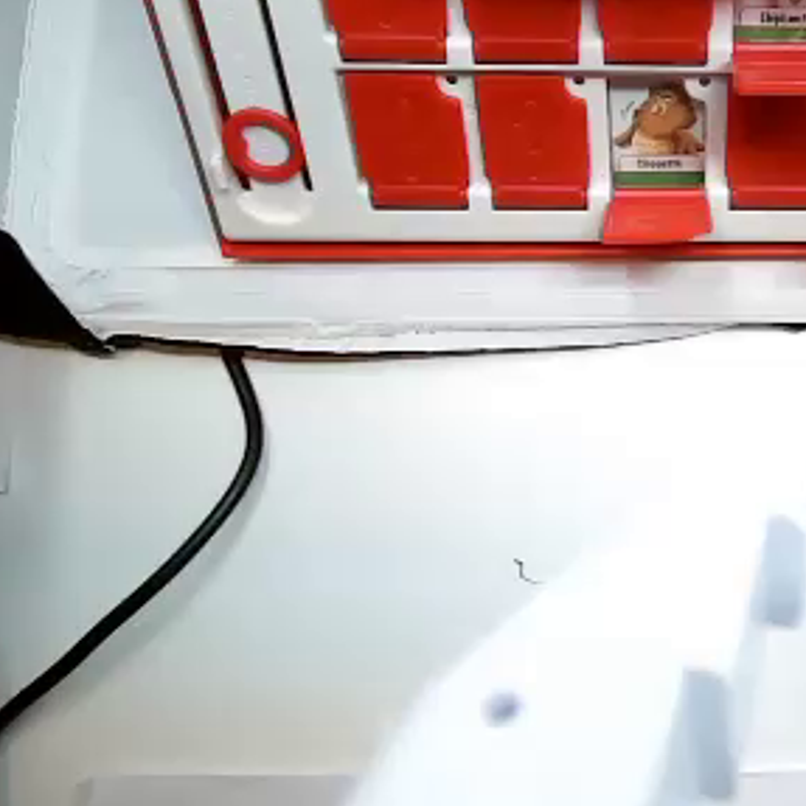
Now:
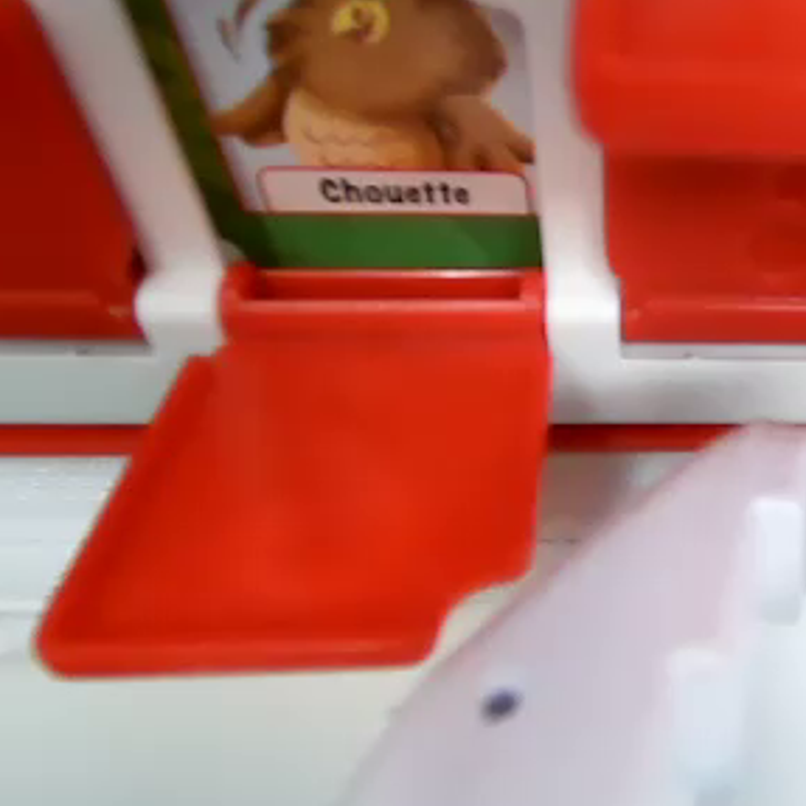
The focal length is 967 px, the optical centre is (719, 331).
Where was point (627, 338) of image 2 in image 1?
[731, 202]
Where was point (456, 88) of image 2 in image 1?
[682, 127]
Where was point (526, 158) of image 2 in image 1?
[700, 149]
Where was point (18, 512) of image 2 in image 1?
[519, 285]
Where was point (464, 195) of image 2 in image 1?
[680, 163]
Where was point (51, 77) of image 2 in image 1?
[586, 121]
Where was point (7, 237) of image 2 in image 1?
[559, 170]
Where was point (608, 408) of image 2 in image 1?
[723, 235]
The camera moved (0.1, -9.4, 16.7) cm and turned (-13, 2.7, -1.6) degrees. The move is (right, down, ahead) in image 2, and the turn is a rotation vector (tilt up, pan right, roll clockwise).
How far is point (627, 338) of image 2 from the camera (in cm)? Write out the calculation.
In image 1: (731, 202)
Lens distortion: small
Corrected for the turn = (731, 202) rotated by (13, -2.7, 1.6) degrees = (692, -33)
Disparity in y = -33 − 338 = -371 px
Pixels from centre = -33 − 331 = -364 px
Depth = (focal length × move down − pixels from centre × move ahead) ÷ disparity = (967 × (-9.4) − (-364) × 16.7) ÷ (-371) = (-9089.8 − (-6078.8)) ÷ (-371) = -3011 ÷ (-371) = 8.1 cm
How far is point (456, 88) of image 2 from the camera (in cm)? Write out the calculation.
In image 1: (682, 127)
Lens distortion: small
Corrected for the turn = (682, 127) rotated by (13, -2.7, 1.6) degrees = (641, -121)
Disparity in y = -121 − 88 = -209 px
Pixels from centre = -121 − 331 = -452 px
Depth = (focal length × move down − pixels from centre × move ahead) ÷ disparity = (967 × (-9.4) − (-452) × 16.7) ÷ (-209) = (-9089.8 − (-7548.4)) ÷ (-209) = -1541.4 ÷ (-209) = 7.4 cm
